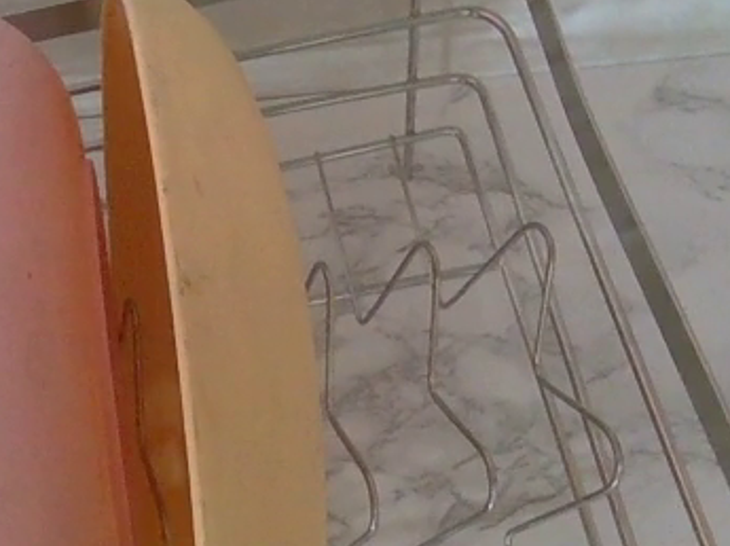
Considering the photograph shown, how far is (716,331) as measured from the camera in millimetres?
335

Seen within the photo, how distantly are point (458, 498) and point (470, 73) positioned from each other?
187 millimetres

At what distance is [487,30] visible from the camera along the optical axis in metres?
0.362

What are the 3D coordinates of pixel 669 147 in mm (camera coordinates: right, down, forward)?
(126, -52, 371)

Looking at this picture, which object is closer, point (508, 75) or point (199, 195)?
point (199, 195)

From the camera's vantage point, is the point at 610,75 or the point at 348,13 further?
the point at 610,75

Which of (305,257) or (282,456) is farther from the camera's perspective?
(305,257)

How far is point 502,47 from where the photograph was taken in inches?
14.69

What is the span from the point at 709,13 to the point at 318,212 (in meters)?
0.179

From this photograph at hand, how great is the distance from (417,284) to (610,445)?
0.308 ft

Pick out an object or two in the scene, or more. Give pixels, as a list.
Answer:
- dish rack (676,346)

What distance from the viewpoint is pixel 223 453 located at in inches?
4.62

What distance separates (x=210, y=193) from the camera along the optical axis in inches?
5.02

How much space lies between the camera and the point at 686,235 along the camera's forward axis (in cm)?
35.3

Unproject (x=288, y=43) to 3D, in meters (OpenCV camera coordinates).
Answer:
(-0.030, -0.089, 0.328)

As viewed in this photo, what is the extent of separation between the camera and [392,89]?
35.8 cm

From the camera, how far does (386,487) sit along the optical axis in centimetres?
30.5

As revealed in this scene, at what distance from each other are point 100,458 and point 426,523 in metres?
0.192
